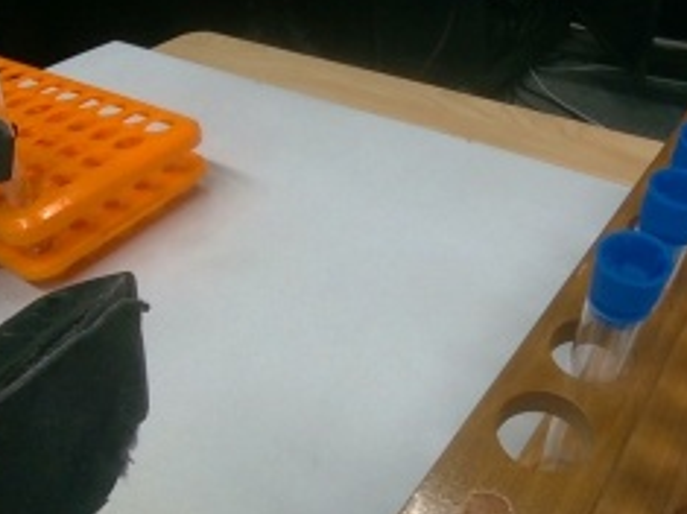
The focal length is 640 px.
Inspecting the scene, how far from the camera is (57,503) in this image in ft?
0.23

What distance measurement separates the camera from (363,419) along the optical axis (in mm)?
260

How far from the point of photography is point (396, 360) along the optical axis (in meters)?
0.28

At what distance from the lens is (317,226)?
366 millimetres

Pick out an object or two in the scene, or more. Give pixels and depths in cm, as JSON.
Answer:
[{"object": "wooden rack", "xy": [589, 483], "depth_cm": 13.6}]

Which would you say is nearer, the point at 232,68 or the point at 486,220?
the point at 486,220

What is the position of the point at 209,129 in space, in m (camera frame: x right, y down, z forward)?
(-0.097, -0.093, 0.472)

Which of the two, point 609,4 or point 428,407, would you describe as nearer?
point 428,407

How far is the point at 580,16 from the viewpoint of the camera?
1960 mm

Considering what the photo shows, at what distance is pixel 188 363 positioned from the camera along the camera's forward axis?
11.63 inches

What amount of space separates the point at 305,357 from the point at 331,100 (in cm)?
30.4

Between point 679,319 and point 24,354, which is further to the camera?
point 679,319

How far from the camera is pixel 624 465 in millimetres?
214

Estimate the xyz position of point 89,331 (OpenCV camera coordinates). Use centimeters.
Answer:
(-2.9, 0.8, 7.4)

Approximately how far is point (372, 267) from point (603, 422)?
0.639 feet

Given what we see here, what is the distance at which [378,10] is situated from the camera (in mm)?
1573

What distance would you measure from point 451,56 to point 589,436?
1.57m

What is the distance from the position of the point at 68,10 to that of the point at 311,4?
0.60 metres
